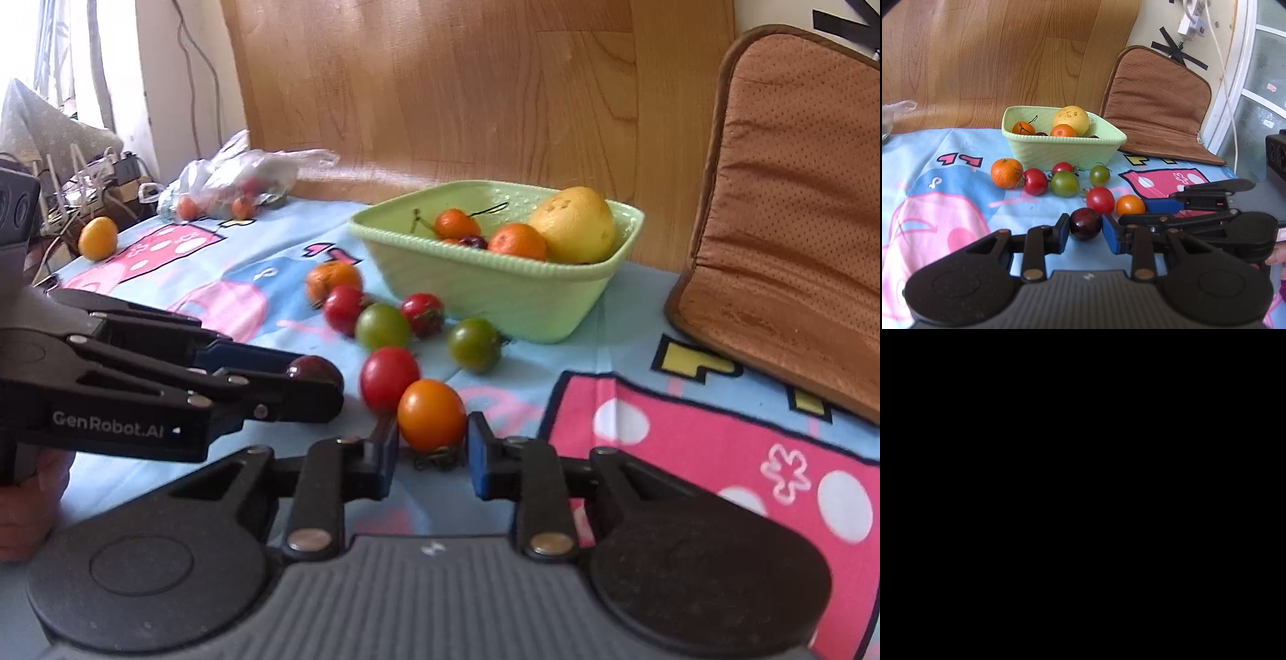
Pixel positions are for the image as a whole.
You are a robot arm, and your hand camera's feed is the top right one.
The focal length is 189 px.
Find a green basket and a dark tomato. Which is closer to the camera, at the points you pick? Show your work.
Green basket: at (1064, 151), depth ≈ 22.4 cm
Dark tomato: at (1085, 224), depth ≈ 14.1 cm
Comparison: 14.1 < 22.4
Closer: dark tomato
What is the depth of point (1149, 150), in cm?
35.4
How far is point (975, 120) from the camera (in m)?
0.338
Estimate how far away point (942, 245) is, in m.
0.116
